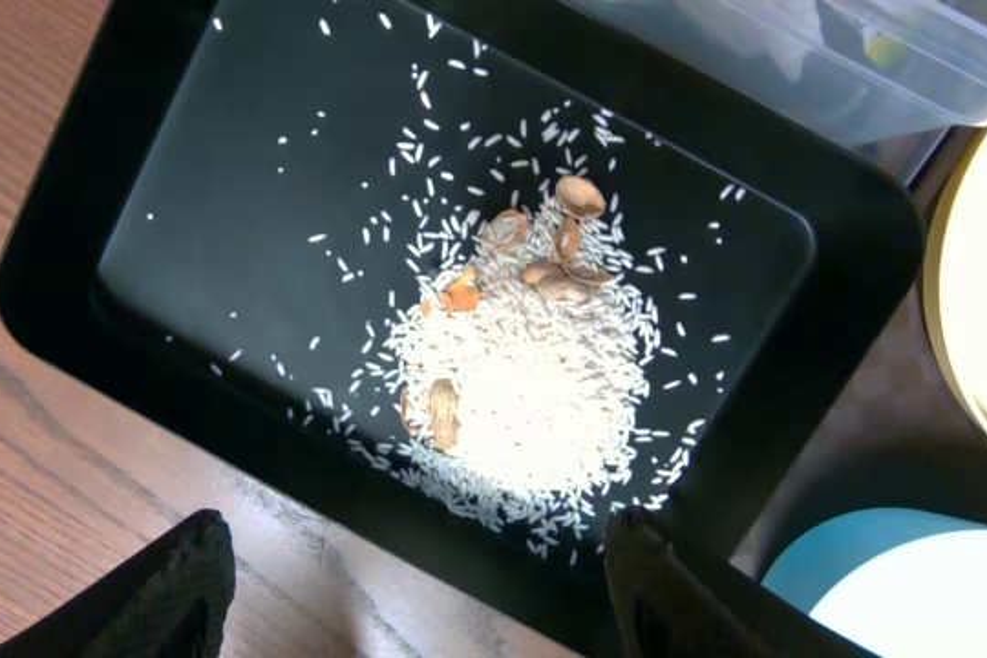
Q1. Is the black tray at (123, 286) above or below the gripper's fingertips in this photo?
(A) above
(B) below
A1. A

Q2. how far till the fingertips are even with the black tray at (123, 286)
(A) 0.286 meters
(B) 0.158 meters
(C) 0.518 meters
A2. B

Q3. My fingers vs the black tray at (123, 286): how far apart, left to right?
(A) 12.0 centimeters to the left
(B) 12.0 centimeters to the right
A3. A

